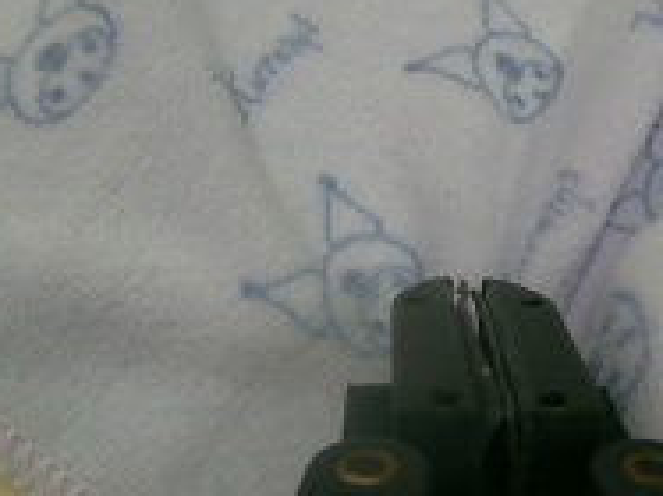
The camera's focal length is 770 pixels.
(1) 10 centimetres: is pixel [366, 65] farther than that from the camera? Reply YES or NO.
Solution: YES
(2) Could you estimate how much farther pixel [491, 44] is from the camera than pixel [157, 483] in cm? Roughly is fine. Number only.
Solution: 6
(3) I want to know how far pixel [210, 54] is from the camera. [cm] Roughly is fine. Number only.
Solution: 14
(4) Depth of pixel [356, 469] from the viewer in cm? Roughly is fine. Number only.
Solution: 7
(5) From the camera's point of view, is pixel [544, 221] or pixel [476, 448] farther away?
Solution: pixel [544, 221]
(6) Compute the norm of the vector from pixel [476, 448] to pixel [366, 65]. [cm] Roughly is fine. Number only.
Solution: 9
